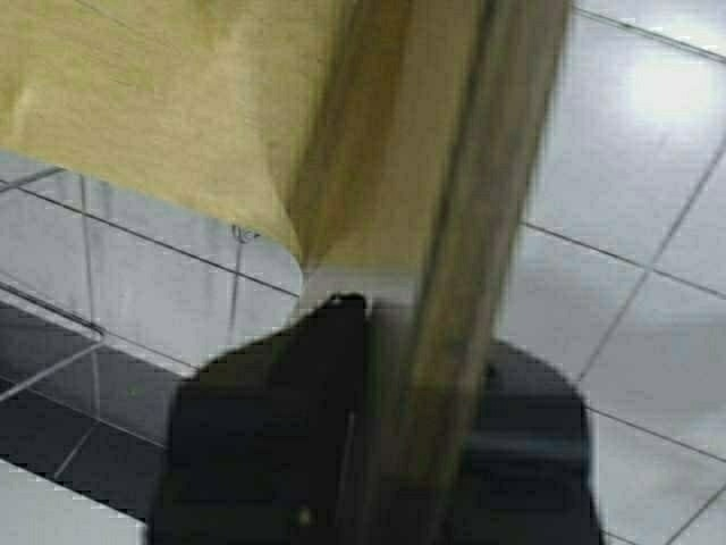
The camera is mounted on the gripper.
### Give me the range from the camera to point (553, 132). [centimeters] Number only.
87.0

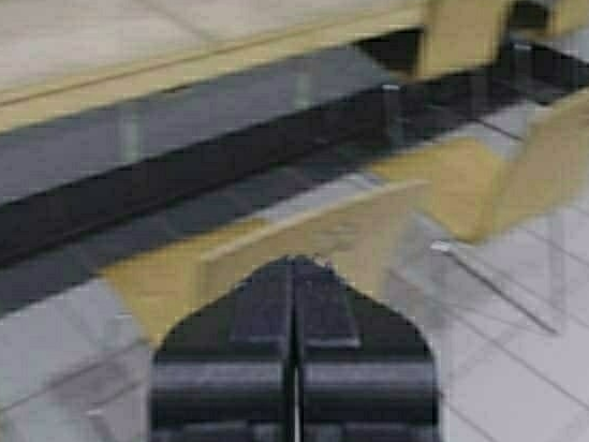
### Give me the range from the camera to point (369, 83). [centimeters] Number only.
257.4

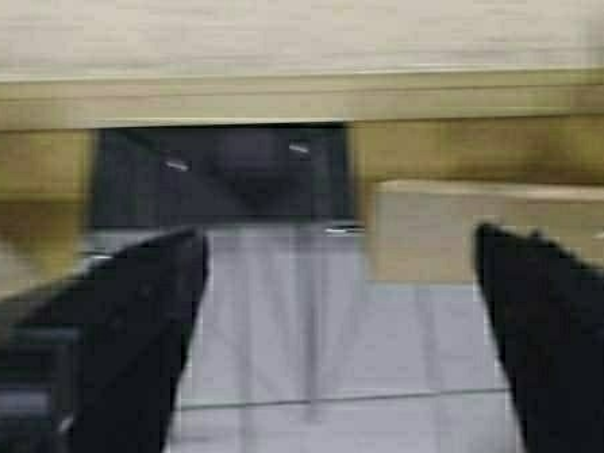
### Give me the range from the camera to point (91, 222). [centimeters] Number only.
131.1

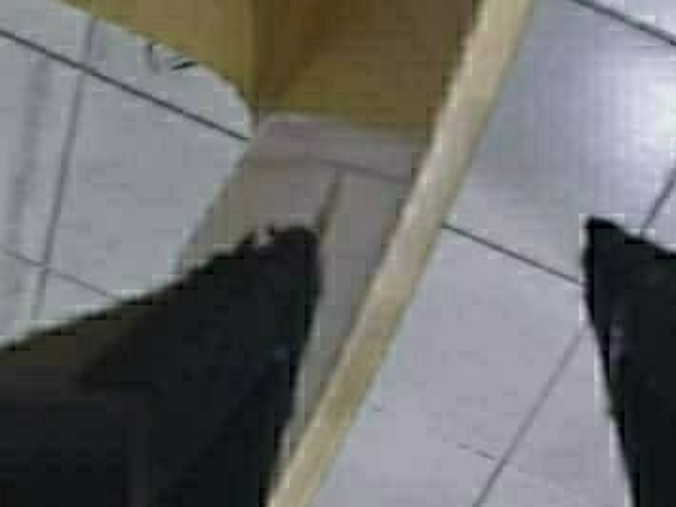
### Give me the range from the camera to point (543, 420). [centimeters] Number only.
131.9

